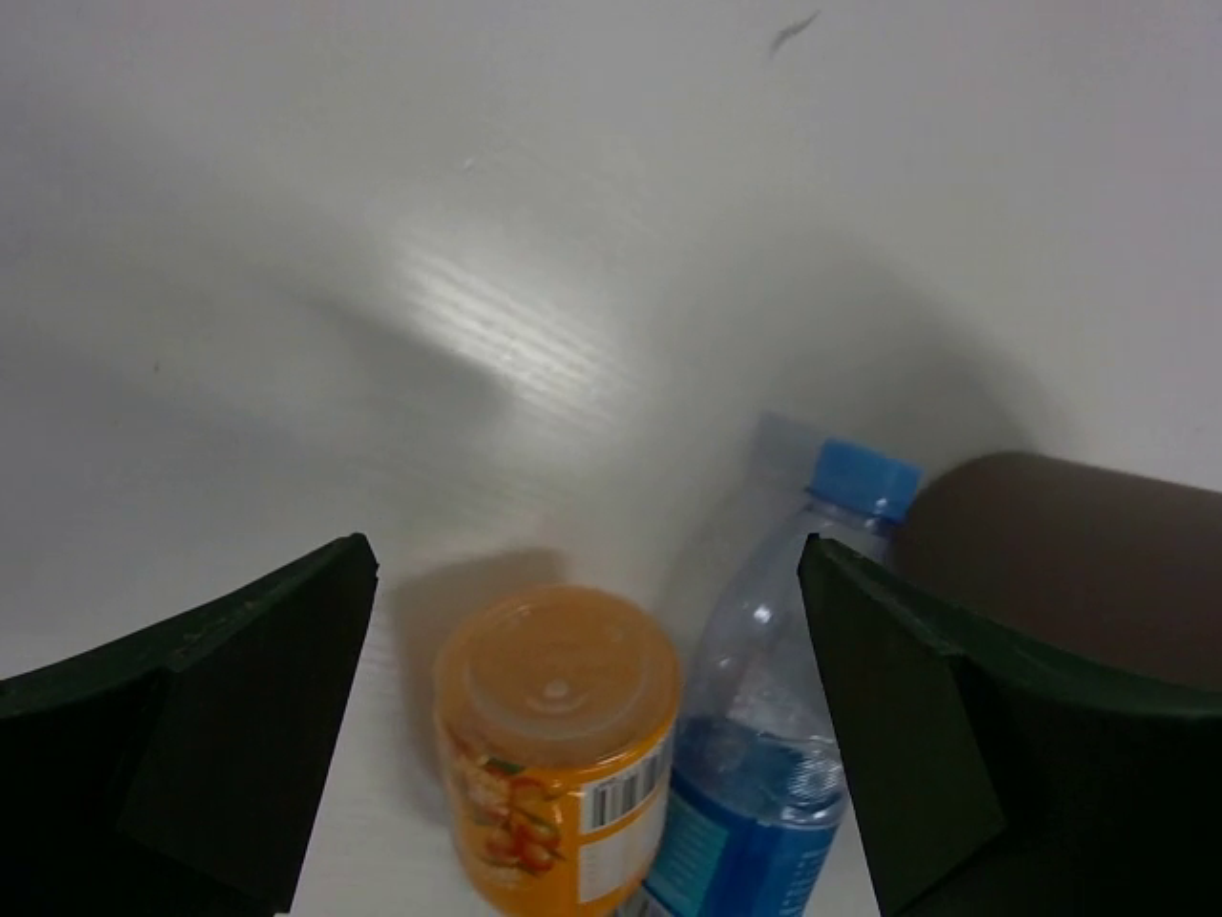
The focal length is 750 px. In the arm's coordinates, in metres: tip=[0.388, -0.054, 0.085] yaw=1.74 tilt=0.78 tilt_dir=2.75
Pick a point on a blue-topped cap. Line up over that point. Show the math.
Blue-topped cap: pixel (854, 478)
Going straight down, the gripper lands at: (470, 471)
Error right in the picture ≈ 0.107 m
Error up in the picture ≈ -0.006 m
Picture right, in the arm's axes = (cos(yaw), sin(yaw)) = (cos(1.74), sin(1.74)) = (-0.168, 0.986)
Picture up, in the arm's axes = (-sin(yaw), cos(yaw)) = (-0.986, -0.168)
Move = error right × picture right + error up × picture up = 0.107 × (-0.168, 0.986) + (-0.006) × (-0.986, -0.168) = (-0.012, 0.107) m
New position = tip + move = (0.388, -0.054) + (-0.012, 0.107) = (0.376, 0.053) m
Distance to move = √((-0.012)² + 0.107²) = 0.108 m
Lined up to begin with (within 0.02 m)? 0.108 ≥ 0.02, so no
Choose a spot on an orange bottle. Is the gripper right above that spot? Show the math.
Orange bottle: pixel (558, 682)
Going straight down, the gripper lands at: (470, 471)
Error right in the picture ≈ 0.005 m
Error up in the picture ≈ -0.044 m
Picture right, in the arm's axes = (cos(yaw), sin(yaw)) = (cos(1.74), sin(1.74)) = (-0.168, 0.986)
Picture up, in the arm's axes = (-sin(yaw), cos(yaw)) = (-0.986, -0.168)
Move = error right × picture right + error up × picture up = 0.005 × (-0.168, 0.986) + (-0.044) × (-0.986, -0.168) = (0.043, 0.012) m
New position = tip + move = (0.388, -0.054) + (0.043, 0.012) = (0.431, -0.042) m
Distance to move = √(0.043² + 0.012²) = 0.045 m
Lined up (within 0.02 m)? 0.045 ≥ 0.02, so no
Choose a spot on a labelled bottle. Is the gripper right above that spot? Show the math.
Labelled bottle: pixel (757, 778)
Going straight down, the gripper lands at: (470, 471)
Error right in the picture ≈ 0.073 m
Error up in the picture ≈ -0.099 m
Picture right, in the arm's axes = (cos(yaw), sin(yaw)) = (cos(1.74), sin(1.74)) = (-0.168, 0.986)
Picture up, in the arm's axes = (-sin(yaw), cos(yaw)) = (-0.986, -0.168)
Move = error right × picture right + error up × picture up = 0.073 × (-0.168, 0.986) + (-0.099) × (-0.986, -0.168) = (0.085, 0.089) m
New position = tip + move = (0.388, -0.054) + (0.085, 0.089) = (0.473, 0.035) m
Distance to move = √(0.085² + 0.089²) = 0.123 m
Lined up (within 0.02 m)? 0.123 ≥ 0.02, so no
